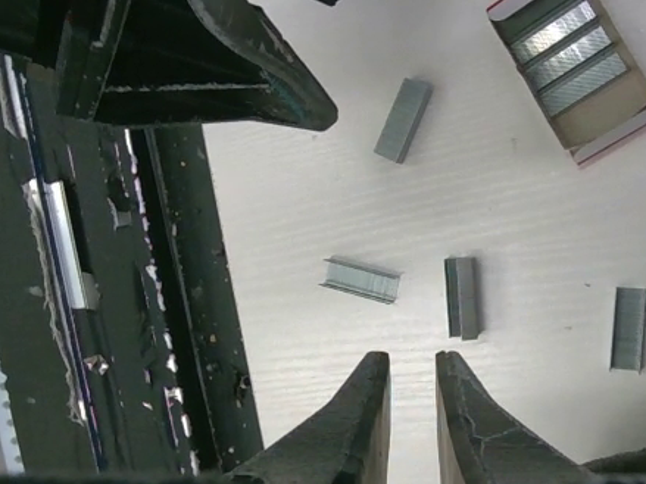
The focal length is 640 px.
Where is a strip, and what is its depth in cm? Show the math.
Position in the image: (462, 297)
Edge pixels: (460, 256), (465, 339)
Span in the image = √((465 - 460)² + (339 - 256)²) = 83 px
True span ≈ 3.7 cm
Depth = focal length × true span / span in the image = 640 × 3.7 / 83 = 28.5 cm
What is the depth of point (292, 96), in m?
0.202
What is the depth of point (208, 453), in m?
0.342
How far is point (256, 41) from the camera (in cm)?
17.2
